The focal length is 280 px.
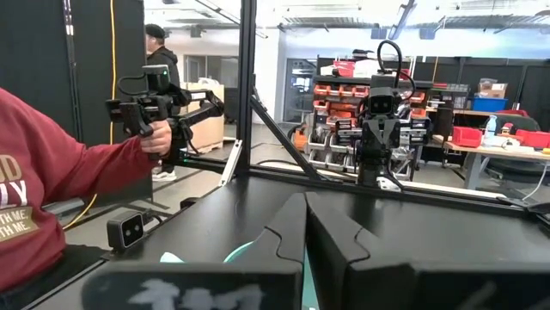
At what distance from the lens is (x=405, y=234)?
20.79 inches

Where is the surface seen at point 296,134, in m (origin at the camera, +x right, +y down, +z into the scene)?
(0.266, -0.276, 3.557)

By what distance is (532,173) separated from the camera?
272.2 centimetres

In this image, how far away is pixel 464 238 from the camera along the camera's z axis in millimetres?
526

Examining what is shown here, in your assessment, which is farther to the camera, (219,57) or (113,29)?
(219,57)

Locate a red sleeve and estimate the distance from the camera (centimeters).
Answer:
[51, 172], 54.6 centimeters

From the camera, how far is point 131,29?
6.833ft

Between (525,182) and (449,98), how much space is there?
4.379 ft

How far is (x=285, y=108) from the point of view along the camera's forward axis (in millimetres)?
5035

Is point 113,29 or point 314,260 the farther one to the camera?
point 113,29

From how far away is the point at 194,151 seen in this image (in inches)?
39.51

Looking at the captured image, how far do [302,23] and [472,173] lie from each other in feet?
11.872

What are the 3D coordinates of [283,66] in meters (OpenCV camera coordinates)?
(0.126, -1.591, 4.938)

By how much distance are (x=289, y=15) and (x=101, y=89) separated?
3.629 meters

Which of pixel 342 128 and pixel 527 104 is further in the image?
pixel 527 104

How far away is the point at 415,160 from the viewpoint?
2.270m

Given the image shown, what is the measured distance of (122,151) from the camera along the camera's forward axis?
2.087 feet

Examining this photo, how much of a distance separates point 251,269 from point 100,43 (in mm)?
2397
